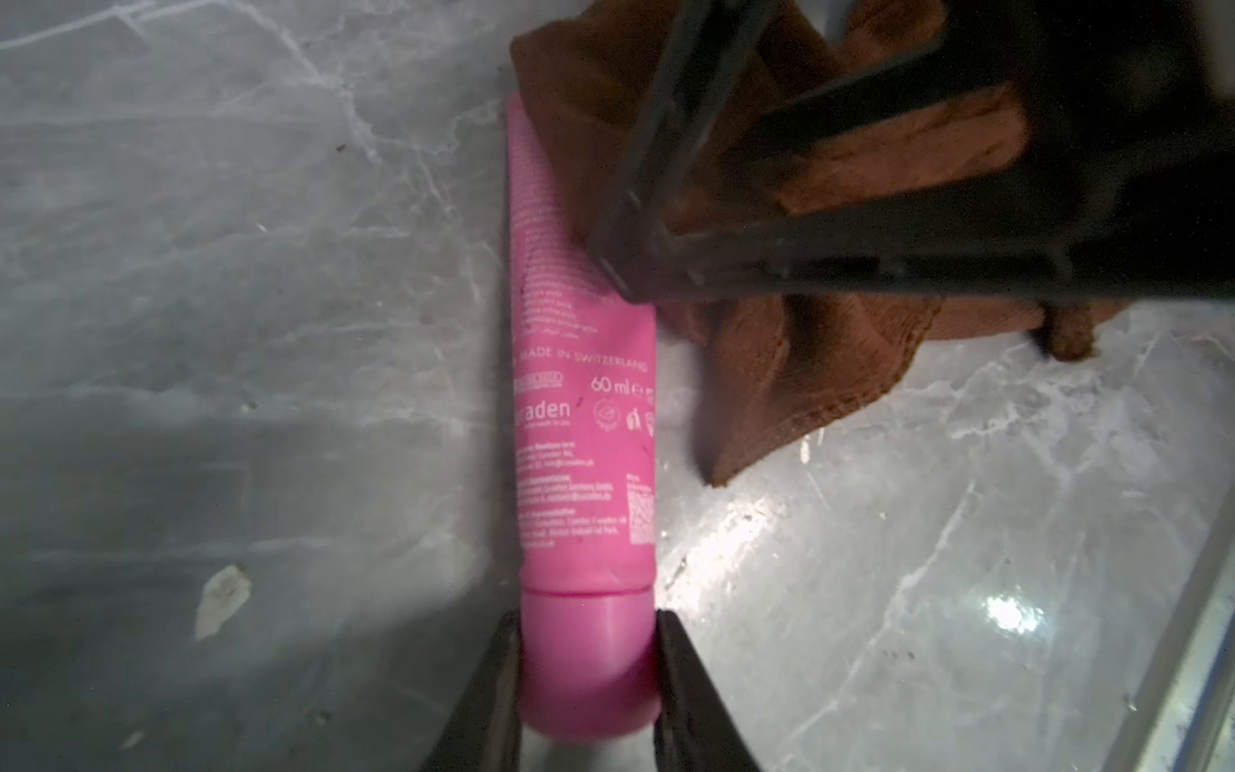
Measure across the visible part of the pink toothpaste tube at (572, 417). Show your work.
Real size ≈ 3.0 cm
Endpoints: (515, 418), (653, 416)
Apparent size = sqrt((653 - 515)^2 + (418 - 416)^2) = 138 px
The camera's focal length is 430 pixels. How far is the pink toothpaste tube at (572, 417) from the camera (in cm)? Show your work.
Distance = focal length * real size / apparent size = 430 * 3.0 / 138 = 9.3 cm
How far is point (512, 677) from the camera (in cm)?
8.0
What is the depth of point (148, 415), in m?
0.094
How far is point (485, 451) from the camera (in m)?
0.107
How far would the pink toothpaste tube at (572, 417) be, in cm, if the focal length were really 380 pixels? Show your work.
Distance = focal length * real size / apparent size = 380 * 3.0 / 138 = 8.3 cm
